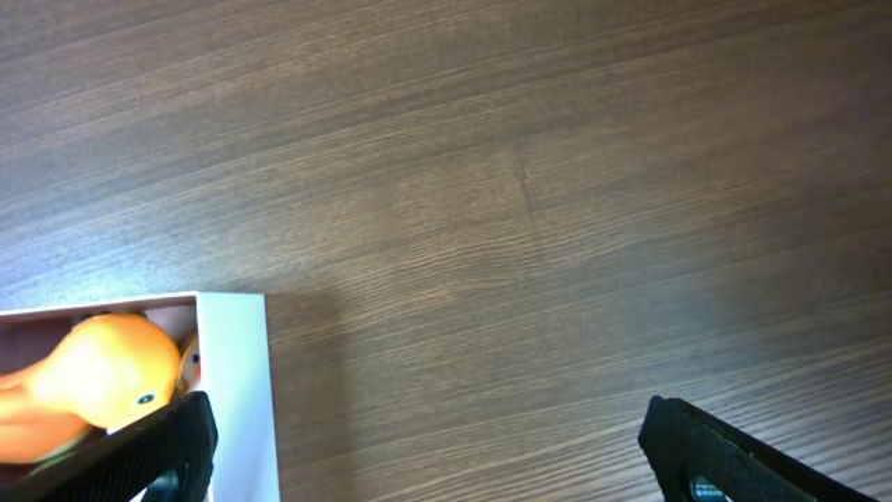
Which way, and how far, should the hand shift sideways to be centered on the box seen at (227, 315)?

5.2 inches to the left

In the approach direction, what's the distance between the fingertips and the box?

~6.3 inches

